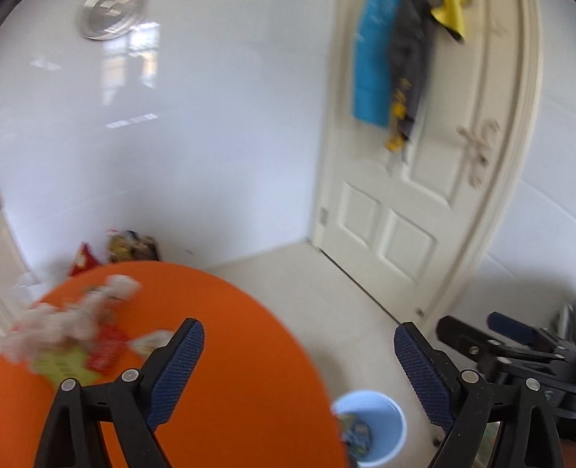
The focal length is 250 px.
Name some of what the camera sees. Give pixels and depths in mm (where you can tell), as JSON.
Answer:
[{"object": "white panelled door", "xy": [419, 173]}, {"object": "light blue bin", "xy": [375, 429]}, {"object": "round orange table", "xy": [224, 376], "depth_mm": 258}]

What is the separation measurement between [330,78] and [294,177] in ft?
1.721

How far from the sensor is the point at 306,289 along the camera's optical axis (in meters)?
1.229

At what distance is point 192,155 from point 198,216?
31.1 centimetres

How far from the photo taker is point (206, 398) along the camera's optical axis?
0.234 meters

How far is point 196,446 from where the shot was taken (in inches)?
7.39

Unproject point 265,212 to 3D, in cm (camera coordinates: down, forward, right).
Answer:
(-11.1, 131.6, -11.9)

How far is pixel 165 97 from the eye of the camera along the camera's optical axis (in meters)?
0.769

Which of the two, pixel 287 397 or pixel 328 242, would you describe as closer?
pixel 287 397

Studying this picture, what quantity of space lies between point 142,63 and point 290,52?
22.87 inches

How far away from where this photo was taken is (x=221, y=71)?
798mm

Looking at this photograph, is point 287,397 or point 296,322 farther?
point 296,322

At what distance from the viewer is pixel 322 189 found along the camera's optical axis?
1378 millimetres

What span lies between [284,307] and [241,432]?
94.7 centimetres

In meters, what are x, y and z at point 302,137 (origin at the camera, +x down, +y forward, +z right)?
(-0.455, 1.131, 0.069)

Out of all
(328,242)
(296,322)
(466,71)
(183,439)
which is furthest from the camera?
(328,242)

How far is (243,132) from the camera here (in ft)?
3.289

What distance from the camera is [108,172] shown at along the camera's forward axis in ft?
2.705
